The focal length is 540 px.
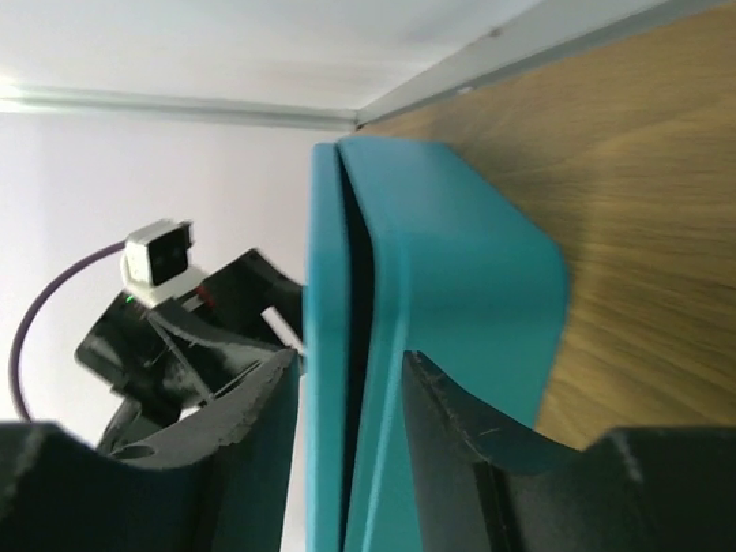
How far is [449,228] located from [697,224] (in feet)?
0.233

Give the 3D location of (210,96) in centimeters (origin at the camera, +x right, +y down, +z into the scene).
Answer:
(-21.2, -24.4, 69.1)

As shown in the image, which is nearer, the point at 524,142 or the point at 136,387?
the point at 524,142

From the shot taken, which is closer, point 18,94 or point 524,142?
point 524,142

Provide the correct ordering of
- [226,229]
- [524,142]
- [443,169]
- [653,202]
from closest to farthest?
[653,202] → [524,142] → [443,169] → [226,229]

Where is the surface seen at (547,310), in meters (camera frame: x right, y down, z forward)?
(0.058, 0.011, 0.170)

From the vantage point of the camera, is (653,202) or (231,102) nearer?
(653,202)

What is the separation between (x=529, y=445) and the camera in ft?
0.240

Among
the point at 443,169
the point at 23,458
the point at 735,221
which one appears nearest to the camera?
the point at 23,458

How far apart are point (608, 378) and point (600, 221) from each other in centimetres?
4.8

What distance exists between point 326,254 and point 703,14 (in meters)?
0.120

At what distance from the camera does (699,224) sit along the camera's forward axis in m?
0.126

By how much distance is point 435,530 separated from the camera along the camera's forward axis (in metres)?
0.095

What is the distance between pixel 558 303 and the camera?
171 mm

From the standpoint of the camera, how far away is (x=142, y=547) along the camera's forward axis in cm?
4.7

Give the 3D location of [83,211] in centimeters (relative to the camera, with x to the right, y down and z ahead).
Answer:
(-42.0, -9.5, 75.2)

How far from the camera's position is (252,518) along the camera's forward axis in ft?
0.279

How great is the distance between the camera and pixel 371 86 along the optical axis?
1.750ft

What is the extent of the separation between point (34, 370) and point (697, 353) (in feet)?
3.062

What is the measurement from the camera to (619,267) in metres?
0.155

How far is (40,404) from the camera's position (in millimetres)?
835

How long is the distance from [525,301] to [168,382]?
36.3 centimetres

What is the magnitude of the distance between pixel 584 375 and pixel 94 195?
761 mm
